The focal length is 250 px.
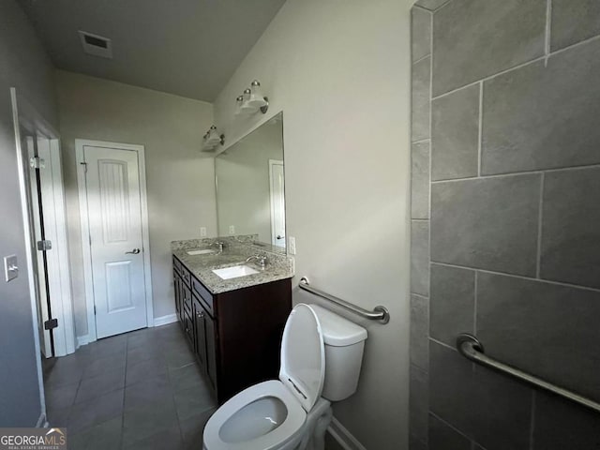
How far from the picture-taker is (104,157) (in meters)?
2.62

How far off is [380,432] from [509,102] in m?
1.47

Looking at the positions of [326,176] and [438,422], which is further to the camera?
[326,176]

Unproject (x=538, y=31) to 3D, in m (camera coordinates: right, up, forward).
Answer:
(0.62, 0.51, 0.65)

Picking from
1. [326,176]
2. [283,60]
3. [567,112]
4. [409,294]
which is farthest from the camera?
[283,60]

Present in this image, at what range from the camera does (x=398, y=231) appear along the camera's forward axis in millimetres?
1067

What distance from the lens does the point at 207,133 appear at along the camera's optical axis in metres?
2.91

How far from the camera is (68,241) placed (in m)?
2.46

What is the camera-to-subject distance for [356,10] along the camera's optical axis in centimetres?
119

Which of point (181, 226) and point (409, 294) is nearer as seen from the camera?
point (409, 294)

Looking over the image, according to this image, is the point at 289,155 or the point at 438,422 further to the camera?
the point at 289,155

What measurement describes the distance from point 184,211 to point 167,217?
202 mm

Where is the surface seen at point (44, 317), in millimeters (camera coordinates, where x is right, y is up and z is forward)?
(-2368, -856, 2295)

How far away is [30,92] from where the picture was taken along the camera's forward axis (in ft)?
5.58

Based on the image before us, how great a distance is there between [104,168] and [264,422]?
9.30 ft

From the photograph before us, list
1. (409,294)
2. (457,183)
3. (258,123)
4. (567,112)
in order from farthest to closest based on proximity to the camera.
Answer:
1. (258,123)
2. (409,294)
3. (457,183)
4. (567,112)

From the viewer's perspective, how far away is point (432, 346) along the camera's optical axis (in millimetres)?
948

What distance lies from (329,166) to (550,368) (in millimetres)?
1165

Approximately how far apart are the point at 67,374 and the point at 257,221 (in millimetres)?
2046

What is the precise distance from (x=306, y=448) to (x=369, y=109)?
5.39 ft

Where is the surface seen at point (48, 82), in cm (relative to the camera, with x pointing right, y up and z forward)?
(-216, 123, 213)

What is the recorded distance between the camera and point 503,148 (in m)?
0.72

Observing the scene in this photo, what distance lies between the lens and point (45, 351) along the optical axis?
2.32 meters
